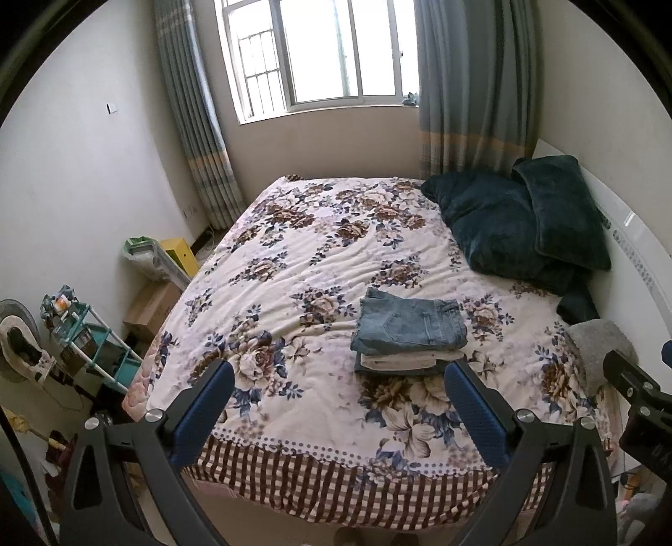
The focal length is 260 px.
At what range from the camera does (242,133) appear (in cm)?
177.8

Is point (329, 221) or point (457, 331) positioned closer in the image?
point (457, 331)

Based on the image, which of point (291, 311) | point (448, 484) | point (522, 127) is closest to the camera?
point (448, 484)

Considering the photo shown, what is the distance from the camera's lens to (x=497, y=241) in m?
0.854

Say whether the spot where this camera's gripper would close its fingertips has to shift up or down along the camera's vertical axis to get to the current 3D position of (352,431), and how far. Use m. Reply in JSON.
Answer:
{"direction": "down", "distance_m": 0.336}

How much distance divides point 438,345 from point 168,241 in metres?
1.956

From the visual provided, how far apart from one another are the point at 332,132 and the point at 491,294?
1.550m

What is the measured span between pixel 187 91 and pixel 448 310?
2.265m

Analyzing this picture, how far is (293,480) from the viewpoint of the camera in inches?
19.46

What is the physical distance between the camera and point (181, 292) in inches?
64.75

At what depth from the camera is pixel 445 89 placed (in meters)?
1.156

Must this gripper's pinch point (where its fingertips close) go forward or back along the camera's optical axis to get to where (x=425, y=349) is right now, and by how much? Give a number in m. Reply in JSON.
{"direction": "forward", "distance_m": 0.505}

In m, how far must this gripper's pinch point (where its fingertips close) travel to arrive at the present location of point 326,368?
0.632

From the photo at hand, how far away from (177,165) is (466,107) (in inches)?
90.33

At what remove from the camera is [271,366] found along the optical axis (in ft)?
2.443

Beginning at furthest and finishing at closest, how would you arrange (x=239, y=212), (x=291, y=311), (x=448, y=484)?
(x=239, y=212) → (x=291, y=311) → (x=448, y=484)

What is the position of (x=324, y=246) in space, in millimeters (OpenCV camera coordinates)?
(-59, -172, 1138)

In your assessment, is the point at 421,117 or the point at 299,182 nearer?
the point at 421,117

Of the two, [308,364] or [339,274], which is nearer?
[308,364]

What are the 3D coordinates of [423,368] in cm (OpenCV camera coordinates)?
(23.7, 22.8, 66.0)

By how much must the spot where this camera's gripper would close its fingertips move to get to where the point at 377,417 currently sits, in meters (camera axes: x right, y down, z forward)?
(0.103, 0.308, 0.475)

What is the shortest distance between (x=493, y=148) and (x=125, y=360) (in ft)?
9.112

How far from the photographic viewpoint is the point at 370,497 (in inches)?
17.79

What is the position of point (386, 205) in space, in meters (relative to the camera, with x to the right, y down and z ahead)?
(0.266, -0.439, 1.348)

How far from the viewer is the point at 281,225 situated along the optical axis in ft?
4.309

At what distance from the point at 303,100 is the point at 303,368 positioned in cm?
195.3

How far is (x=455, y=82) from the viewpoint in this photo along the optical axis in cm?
112.2
